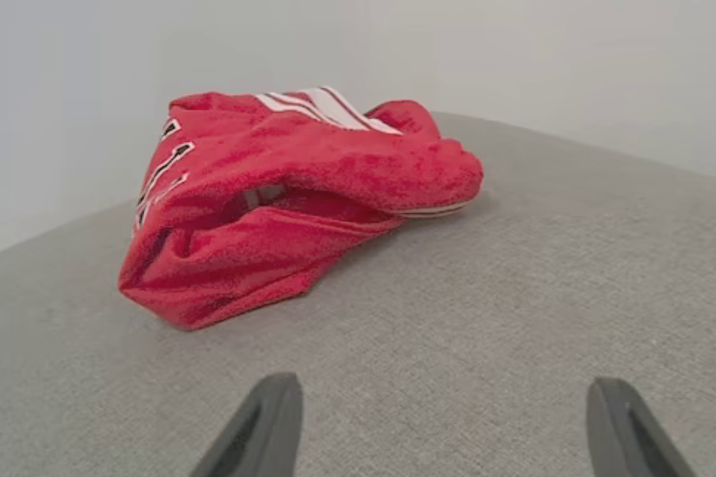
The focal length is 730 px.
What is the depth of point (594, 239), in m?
0.374
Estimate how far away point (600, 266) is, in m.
0.350
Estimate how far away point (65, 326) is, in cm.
36.8
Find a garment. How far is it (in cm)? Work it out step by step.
Pixel: (291, 175)
Endpoints: (134, 231), (438, 130)
Apparent size = √((438 − 134)² + (231 − 130)²) = 320 px
True size ≈ 16.9 cm
Depth = focal length × true size ÷ apparent size = 730 × 16.9 ÷ 320 = 38.6 cm
